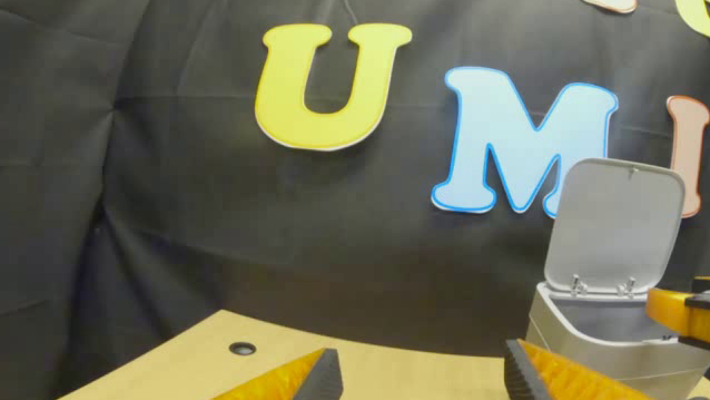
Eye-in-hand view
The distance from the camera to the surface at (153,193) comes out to 31.3 inches.
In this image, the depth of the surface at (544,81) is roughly 23.7 inches.
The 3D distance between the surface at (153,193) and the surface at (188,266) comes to 8.8 inches.
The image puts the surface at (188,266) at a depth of 30.9 inches.
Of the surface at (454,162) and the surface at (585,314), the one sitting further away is the surface at (454,162).
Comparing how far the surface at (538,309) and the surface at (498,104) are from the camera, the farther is the surface at (498,104).
